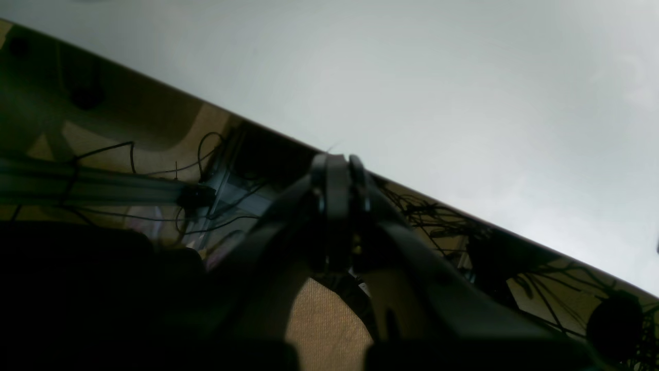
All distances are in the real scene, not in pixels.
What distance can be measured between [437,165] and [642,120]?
140 millimetres

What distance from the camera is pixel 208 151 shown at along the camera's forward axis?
2.987 feet

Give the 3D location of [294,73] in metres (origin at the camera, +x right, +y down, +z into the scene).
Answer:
(-0.029, -0.081, 0.197)

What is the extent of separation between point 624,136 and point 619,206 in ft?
0.154

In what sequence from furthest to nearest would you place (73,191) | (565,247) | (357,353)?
(357,353) → (73,191) → (565,247)

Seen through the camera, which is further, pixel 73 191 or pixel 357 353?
pixel 357 353

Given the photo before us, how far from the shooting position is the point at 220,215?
2.895 feet

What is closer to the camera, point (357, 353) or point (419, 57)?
point (419, 57)

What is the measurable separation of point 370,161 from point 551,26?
0.157 metres

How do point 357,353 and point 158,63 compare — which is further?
point 357,353

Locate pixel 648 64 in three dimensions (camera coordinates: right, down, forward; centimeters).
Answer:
(21.3, -8.5, 18.5)

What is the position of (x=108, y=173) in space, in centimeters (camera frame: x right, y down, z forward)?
(-40.2, -2.7, 49.3)

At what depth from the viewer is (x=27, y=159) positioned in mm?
350

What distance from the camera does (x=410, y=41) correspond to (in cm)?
19.5

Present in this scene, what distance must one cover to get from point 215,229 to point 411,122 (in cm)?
83.3

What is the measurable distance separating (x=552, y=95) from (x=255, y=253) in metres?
0.219

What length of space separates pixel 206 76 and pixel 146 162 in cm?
89.7

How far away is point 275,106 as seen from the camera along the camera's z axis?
0.640ft

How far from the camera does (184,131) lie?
0.929 metres

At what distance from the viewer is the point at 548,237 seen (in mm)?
180

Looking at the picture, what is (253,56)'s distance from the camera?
19.9 centimetres

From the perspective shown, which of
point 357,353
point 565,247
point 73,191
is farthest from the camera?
point 357,353

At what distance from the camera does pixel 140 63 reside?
0.197 meters
